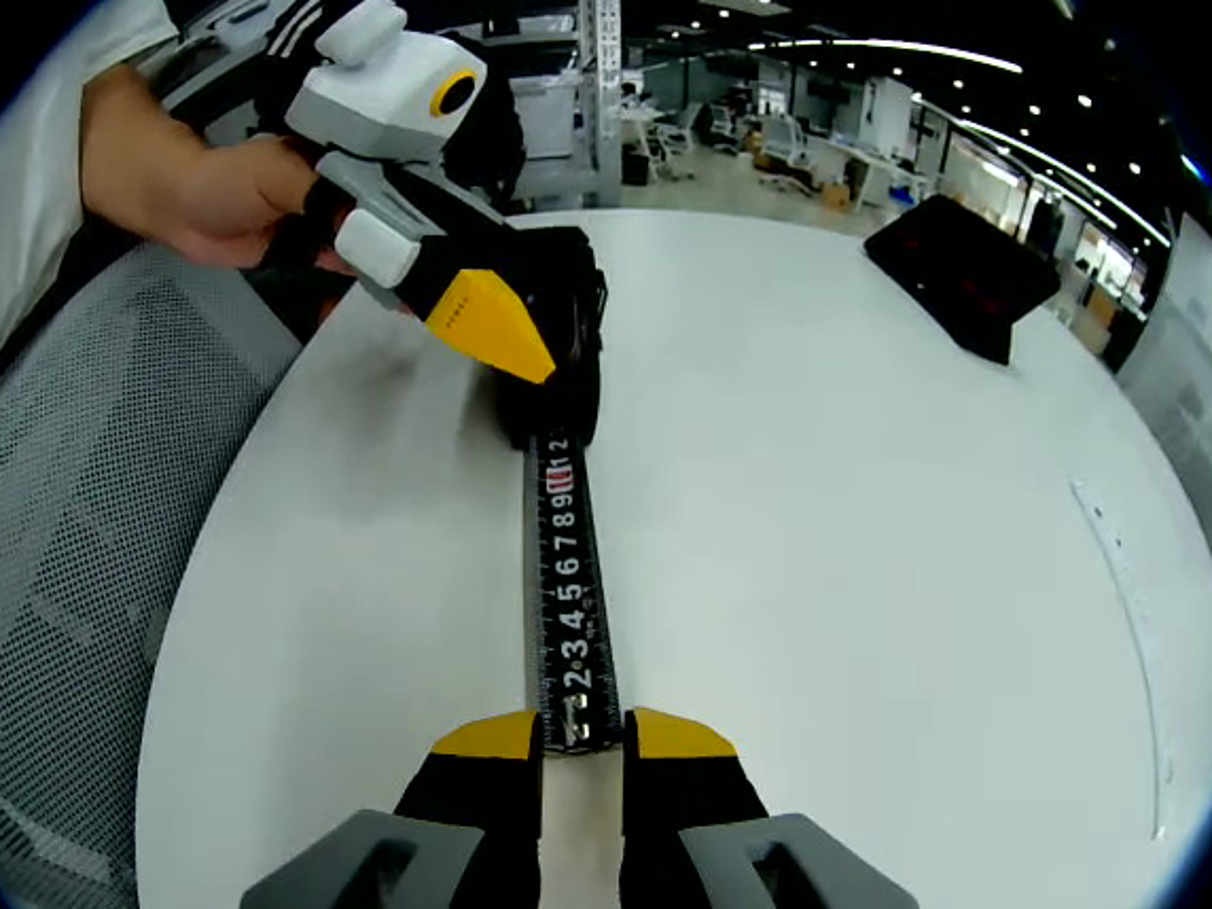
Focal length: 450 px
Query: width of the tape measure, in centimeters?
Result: 2.3
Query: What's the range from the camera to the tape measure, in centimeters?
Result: 11.7
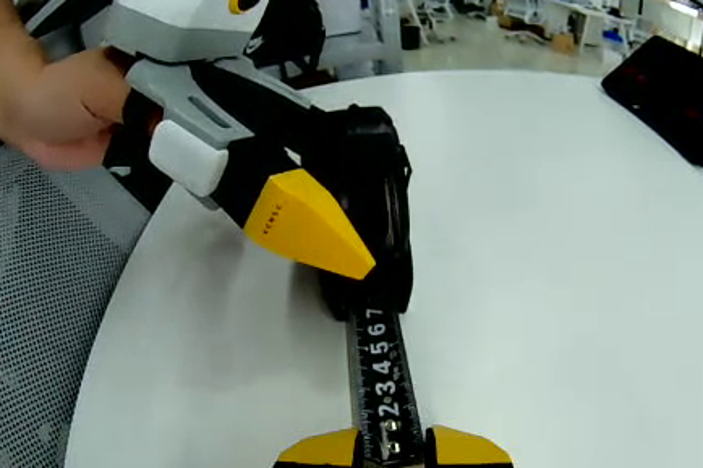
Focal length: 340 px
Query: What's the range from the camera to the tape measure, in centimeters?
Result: 12.7
